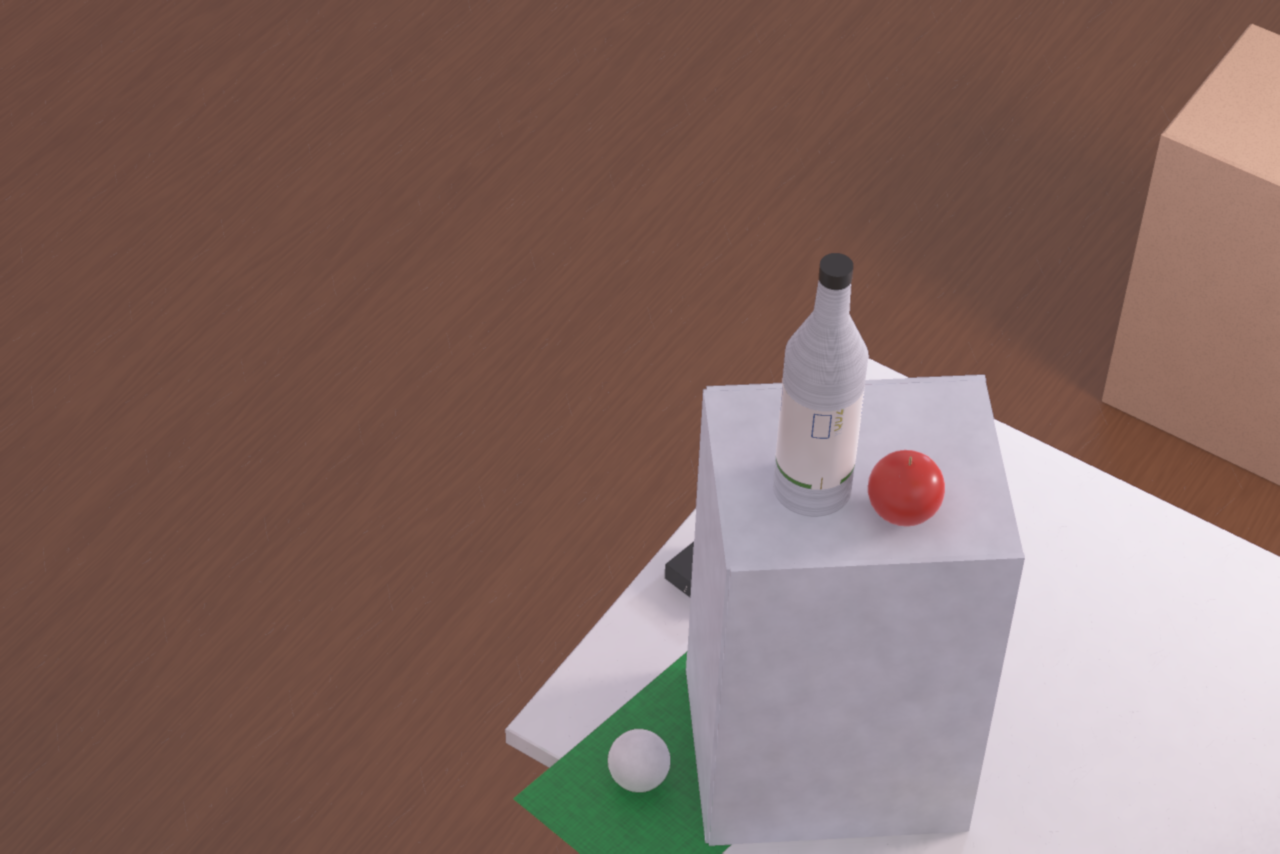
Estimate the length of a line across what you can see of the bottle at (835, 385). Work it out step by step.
Actual span ≈ 7.4 cm
Endpoints: (783, 380), (864, 388)
Apparent span = sqrt((864 - 783)^2 + (388 - 380)^2) = 81 px
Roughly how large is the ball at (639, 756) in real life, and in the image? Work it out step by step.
Actual span ≈ 6.6 cm
Endpoints: (639, 729), (639, 791)
Apparent span = 791 - 729 = 62 px
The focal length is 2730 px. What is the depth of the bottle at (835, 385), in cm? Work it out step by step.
Distance from the camera = focal length * actual span / apparent span = 2730 * 7.4 / 81 = 249.4 cm
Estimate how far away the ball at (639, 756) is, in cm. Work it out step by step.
Distance from the camera = focal length * actual span / apparent span = 2730 * 6.6 / 62 = 290.6 cm
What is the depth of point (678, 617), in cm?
311.4
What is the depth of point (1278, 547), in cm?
432.8
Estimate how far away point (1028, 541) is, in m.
3.201
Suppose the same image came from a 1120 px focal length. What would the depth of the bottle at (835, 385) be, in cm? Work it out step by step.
Distance from the camera = focal length * actual span / apparent span = 1120 * 7.4 / 81 = 102.3 cm
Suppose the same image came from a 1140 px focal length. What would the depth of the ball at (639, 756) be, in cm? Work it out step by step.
Distance from the camera = focal length * actual span / apparent span = 1140 * 6.6 / 62 = 121.4 cm
